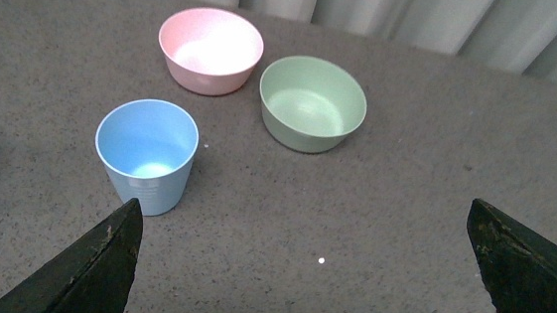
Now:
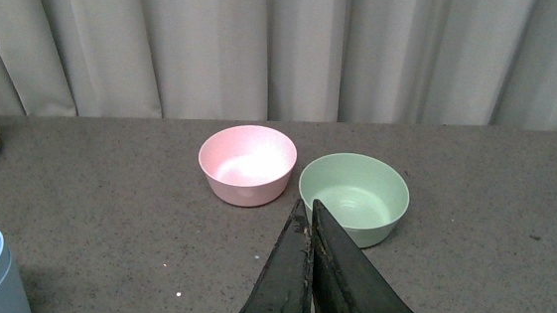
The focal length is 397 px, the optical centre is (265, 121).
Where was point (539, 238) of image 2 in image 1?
[471, 169]
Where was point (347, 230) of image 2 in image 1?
[299, 134]
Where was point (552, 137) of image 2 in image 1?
[510, 78]
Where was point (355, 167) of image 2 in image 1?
[320, 74]
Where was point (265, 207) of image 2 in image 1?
[222, 98]
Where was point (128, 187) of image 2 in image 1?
[78, 53]
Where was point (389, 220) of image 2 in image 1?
[341, 131]
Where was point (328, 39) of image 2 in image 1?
out of view
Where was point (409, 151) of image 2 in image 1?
[375, 67]
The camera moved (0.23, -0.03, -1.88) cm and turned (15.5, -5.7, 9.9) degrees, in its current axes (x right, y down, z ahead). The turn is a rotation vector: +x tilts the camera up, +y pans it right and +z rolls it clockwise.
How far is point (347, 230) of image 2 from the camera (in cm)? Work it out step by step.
Match in image 1: (299, 134)
Lens distortion: small
With the camera's turn undone = (299, 134) rotated by (-15.5, 5.7, -9.9) degrees = (353, 236)
Disparity in x = 353 - 347 = 6 px, too small to triangulate
Depth ~ 38.8 cm
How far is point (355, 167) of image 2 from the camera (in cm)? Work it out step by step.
Match in image 1: (320, 74)
Lens distortion: small
With the camera's turn undone = (320, 74) rotated by (-15.5, 5.7, -9.9) degrees = (361, 169)
Disparity in x = 361 - 355 = 6 px, too small to triangulate
Depth ~ 48.3 cm
